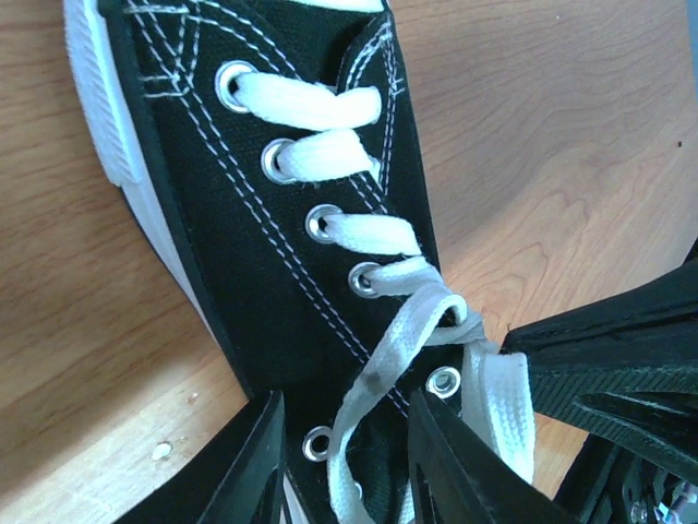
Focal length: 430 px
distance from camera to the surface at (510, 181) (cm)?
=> 21.7
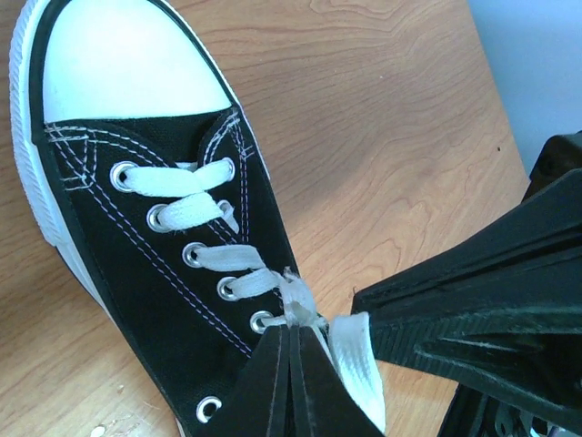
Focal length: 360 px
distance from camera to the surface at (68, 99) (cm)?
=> 10.4
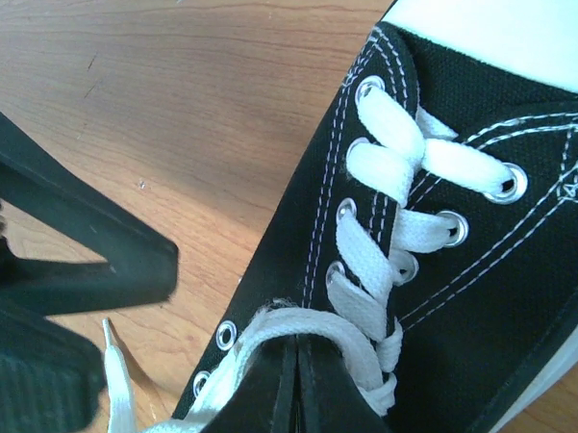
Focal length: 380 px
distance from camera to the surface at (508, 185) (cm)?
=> 8.5
